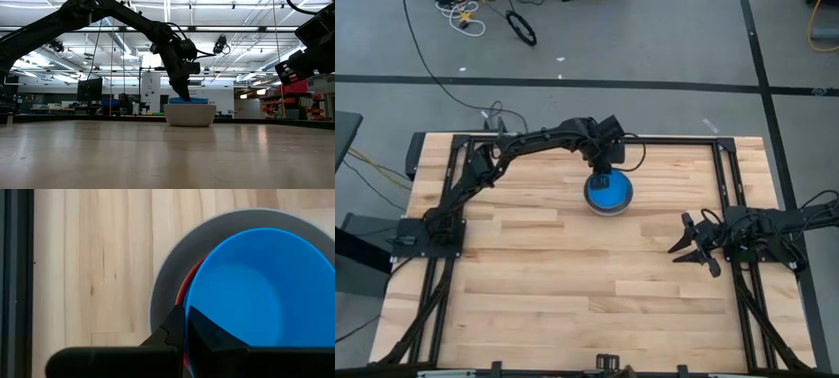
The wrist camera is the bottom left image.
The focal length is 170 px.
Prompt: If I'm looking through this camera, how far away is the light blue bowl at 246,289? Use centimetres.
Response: 13.8 centimetres.

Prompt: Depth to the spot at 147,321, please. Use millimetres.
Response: 178 millimetres.

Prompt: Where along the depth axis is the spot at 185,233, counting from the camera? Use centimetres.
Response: 18.9 centimetres.

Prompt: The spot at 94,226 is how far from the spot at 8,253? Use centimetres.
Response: 8.9 centimetres.

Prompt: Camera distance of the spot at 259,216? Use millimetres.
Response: 128 millimetres.

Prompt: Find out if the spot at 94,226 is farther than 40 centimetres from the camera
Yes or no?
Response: No.

